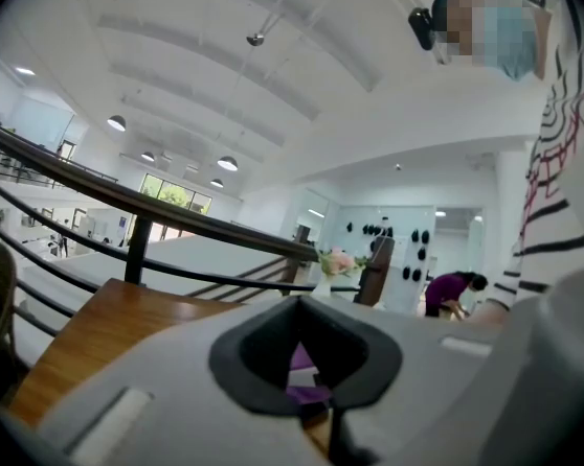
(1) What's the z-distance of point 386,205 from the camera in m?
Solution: Approx. 3.80 m.
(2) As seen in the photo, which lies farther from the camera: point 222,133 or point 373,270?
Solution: Point 222,133.
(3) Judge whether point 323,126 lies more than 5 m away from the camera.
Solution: No.
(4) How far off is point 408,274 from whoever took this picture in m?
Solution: Approx. 3.15 m.
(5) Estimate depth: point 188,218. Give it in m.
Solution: Approx. 0.54 m.
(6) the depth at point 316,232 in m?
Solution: Approx. 5.03 m.
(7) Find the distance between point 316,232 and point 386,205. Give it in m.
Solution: Approx. 2.24 m.
